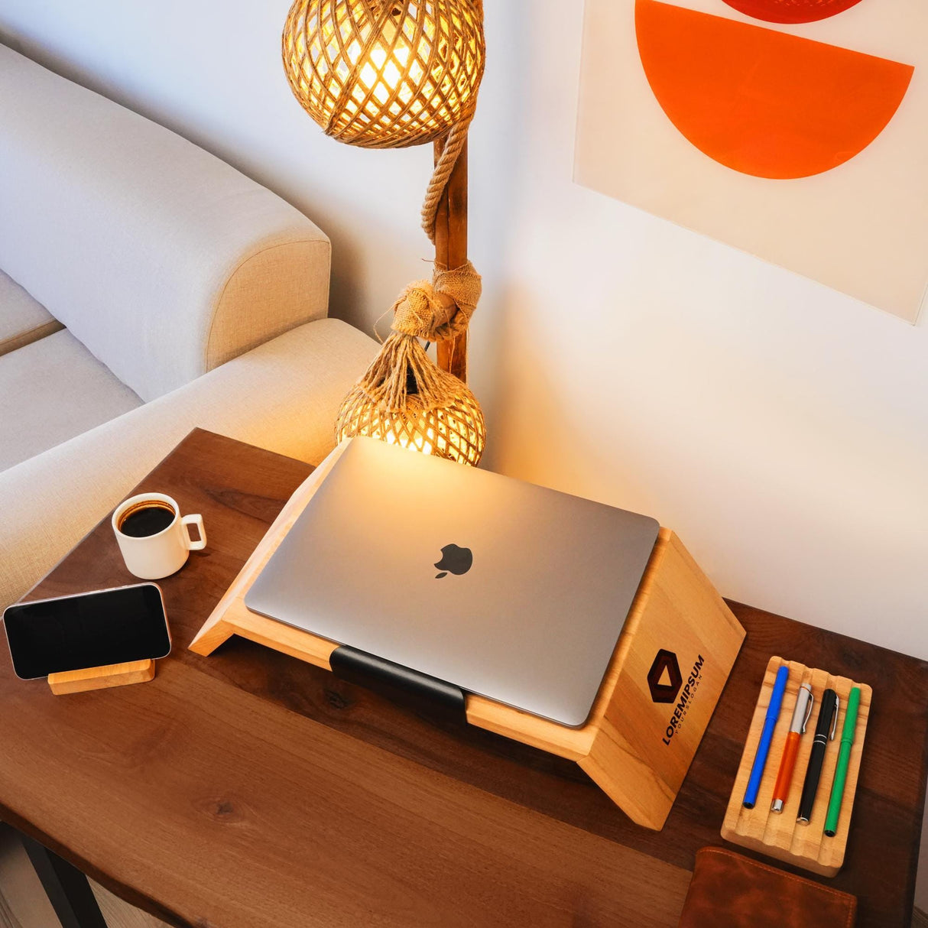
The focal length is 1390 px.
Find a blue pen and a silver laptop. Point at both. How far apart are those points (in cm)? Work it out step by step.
Blue pen: at (767, 738), depth ≈ 115.9 cm
Silver laptop: at (462, 577), depth ≈ 117.1 cm
Gap in the image plane ≈ 28.6 cm
Depth gap = 117.1 − 115.9 = 1.2 cm
Distance = √(gap in the image plane² + depth gap²) = √(28.6² + 1.2²) = 28.6 cm
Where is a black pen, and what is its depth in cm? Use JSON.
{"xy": [819, 753], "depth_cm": 113.9}
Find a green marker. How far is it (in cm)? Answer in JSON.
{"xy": [842, 763], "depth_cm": 113.2}
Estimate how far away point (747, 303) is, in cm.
130.6
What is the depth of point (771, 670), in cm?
122.1
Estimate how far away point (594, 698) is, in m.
1.090
